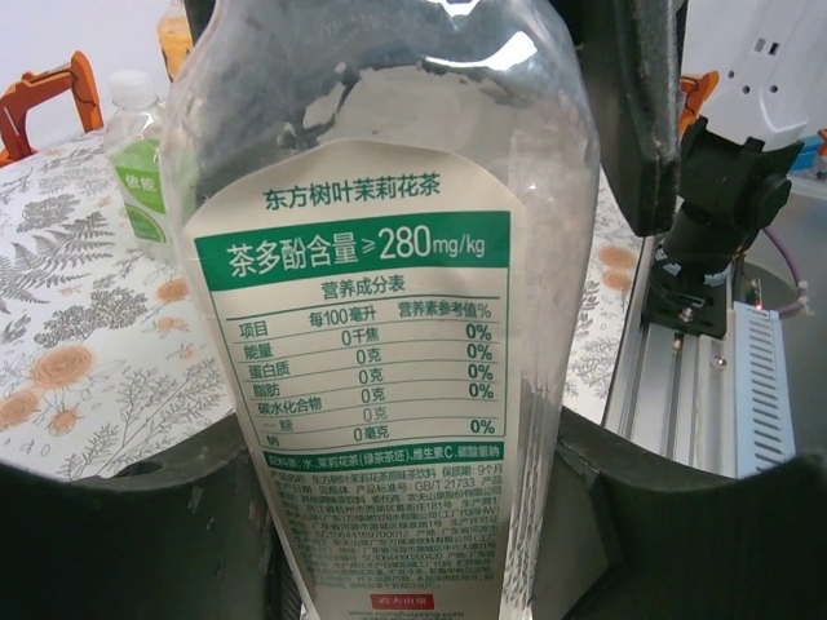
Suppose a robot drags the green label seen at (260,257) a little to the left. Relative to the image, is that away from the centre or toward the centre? Away from the centre
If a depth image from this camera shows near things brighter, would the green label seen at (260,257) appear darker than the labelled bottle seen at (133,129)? No
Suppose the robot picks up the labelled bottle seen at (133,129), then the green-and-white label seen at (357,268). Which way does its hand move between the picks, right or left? Right
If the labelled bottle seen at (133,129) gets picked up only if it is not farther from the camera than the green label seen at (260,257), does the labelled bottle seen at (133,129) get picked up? No
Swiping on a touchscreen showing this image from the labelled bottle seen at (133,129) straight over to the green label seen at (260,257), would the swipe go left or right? Right
